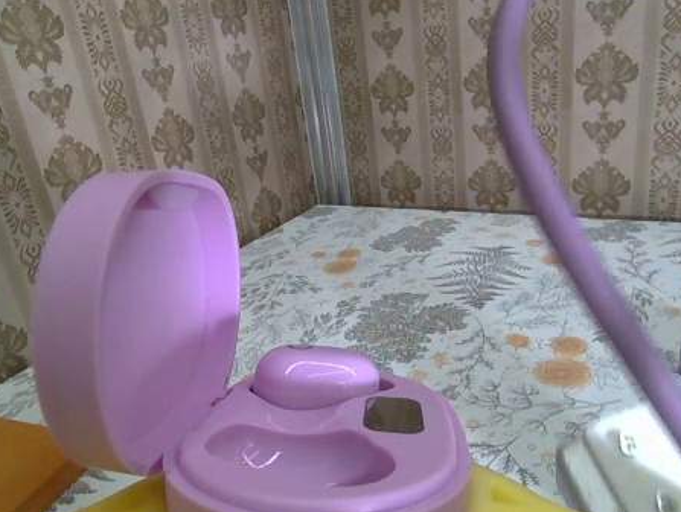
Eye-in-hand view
Q1. What's the distance from my viewpoint to the lid at <134, 320>?
A1. 3.3 inches.

Q2. depth from camera for the lilac-pink charging case at <317, 509>
A2. 2.3 inches.

Q3. Find the distance between pixel <340, 427> and the camera.
A3. 3.1 inches.

Q4. What depth does the camera see pixel <35, 64> at?
A4. 21.9 inches.

Q5. Find the depth of pixel <602, 61>.
A5. 28.2 inches.

Q6. How much distance separates the camera from pixel <110, 418>?
A6. 2.5 inches.

Q7. Report the depth value at pixel <185, 471>.
A7. 2.6 inches.

Q8. I need the actual distance from the lid at <134, 320> to pixel <185, 471>, not the on-screen one.
A8. 1.0 inches.

